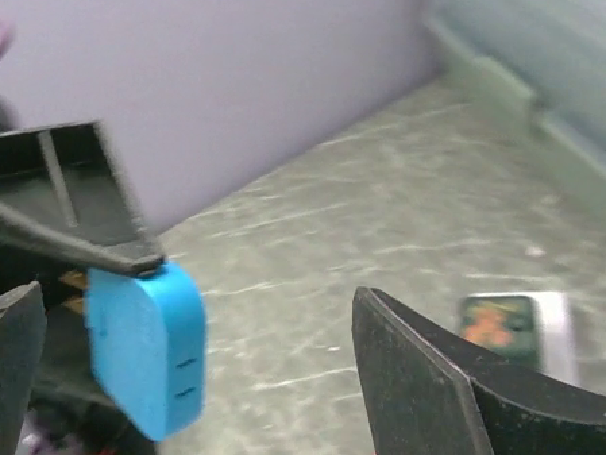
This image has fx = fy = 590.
[request] How far would my fingertips travel in a straight line to get to the blue folding plug?
(A) 4.4 cm
(B) 2.5 cm
(C) 13.9 cm
(D) 7.8 cm
[reply] A
